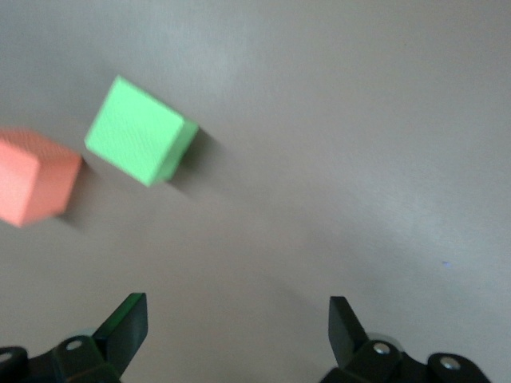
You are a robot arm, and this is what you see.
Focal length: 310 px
Q1. Guess how far the pink foam cube is from the lens.
1: 16 centimeters 2: 26 centimeters
A1. 2

Q2. The pink foam cube - up or down from the gripper axis in the wrist image?
1: up 2: down
A2. 1

Q3. Give the along-axis distance from the fingertip plane to the green block.
1: 3 centimeters 2: 5 centimeters 3: 9 centimeters 4: 1 centimeter
A3. 3

Q4. Is the pink foam cube right of the gripper or left of it?
1: left 2: right
A4. 1

Q5. Where's the green block relative to the claw, left or right?
1: right 2: left
A5. 2

Q6. If I want the jaws centered on the green block vertically in the wrist view, how far up or down do I go?
1: down by 10 centimeters 2: up by 10 centimeters
A6. 2

